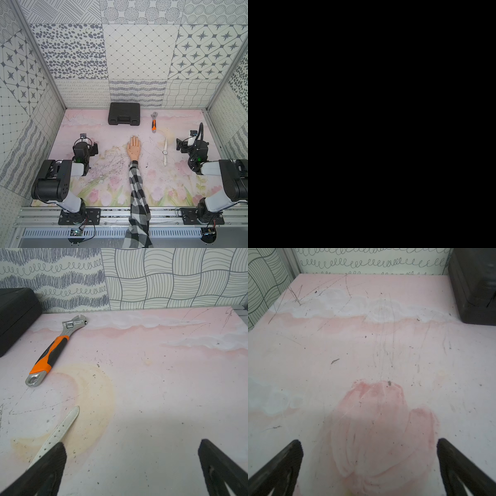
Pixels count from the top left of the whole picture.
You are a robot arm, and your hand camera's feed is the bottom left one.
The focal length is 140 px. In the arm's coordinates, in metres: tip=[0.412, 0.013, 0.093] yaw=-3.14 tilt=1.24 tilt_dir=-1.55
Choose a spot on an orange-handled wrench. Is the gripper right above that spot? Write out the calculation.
Orange-handled wrench: at (54, 353)
Spot straight below the gripper: (134, 473)
Error right in the picture ≈ -0.150 m
Error up in the picture ≈ 0.173 m
Picture right, in the arm's axes = (cos(yaw), sin(yaw)) = (cos(-3.14), sin(-3.14)) = (-1.000, -0.002)
Picture up, in the arm's axes = (-sin(yaw), cos(yaw)) = (0.002, -1.000)
Move = error right × picture right + error up × picture up = -0.150 × (-1.000, -0.002) + 0.173 × (0.002, -1.000) = (0.150, -0.173) m
Goal = tip + move = (0.412, 0.013) + (0.150, -0.173) = (0.562, -0.160) m
Distance to move = √(0.150² + (-0.173)²) = 0.229 m
Lined up (within 0.02 m)? 0.229 ≥ 0.02, so no
